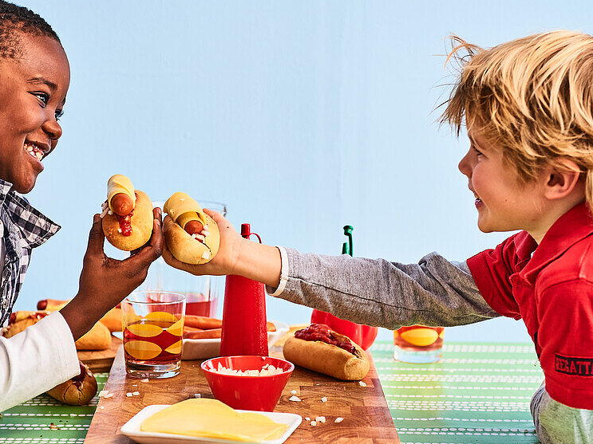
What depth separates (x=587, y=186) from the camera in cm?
89

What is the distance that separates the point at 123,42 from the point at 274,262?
186 cm

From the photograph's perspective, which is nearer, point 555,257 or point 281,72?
point 555,257

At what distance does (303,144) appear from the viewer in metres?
2.80

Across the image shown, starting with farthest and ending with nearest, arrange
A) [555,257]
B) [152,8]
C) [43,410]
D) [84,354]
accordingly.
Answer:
[152,8]
[84,354]
[43,410]
[555,257]

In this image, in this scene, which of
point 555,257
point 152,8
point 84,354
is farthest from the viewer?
point 152,8

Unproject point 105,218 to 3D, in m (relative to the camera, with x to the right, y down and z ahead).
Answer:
(-0.26, -0.01, 1.00)

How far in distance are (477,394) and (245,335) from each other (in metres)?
0.38

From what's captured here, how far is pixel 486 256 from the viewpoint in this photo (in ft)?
3.79

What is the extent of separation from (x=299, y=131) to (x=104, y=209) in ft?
5.99

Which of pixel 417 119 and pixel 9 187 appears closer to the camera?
pixel 9 187

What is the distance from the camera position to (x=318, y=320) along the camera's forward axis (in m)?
1.38

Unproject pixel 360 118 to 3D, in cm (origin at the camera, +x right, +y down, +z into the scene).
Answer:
(24, -39, 282)

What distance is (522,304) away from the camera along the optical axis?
99 centimetres

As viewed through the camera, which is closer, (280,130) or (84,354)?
(84,354)

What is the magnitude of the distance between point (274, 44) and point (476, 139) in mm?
1881

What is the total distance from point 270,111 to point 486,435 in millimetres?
1937

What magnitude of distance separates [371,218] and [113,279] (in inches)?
76.5

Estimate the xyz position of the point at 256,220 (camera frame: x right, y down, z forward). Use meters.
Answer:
(-0.15, -0.01, 2.84)

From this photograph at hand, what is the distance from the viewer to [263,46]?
2761 mm

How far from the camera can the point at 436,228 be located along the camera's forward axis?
115 inches

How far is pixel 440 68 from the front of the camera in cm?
282

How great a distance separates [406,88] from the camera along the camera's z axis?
284 cm
